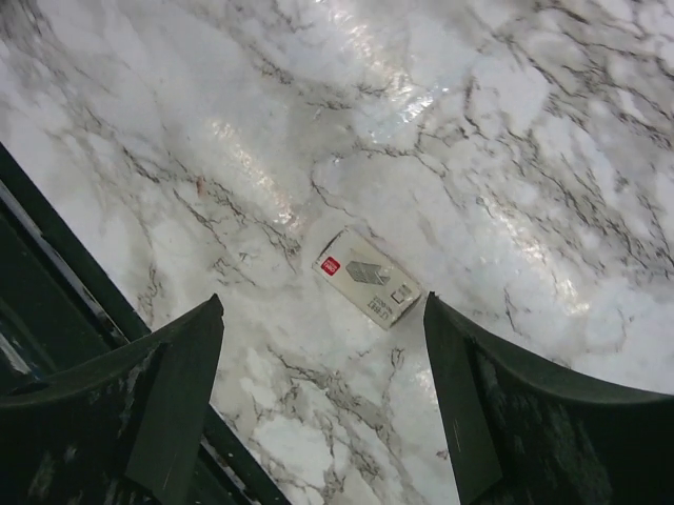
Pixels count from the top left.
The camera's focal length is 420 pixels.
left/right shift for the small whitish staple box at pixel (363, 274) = 0.019 m to the right.
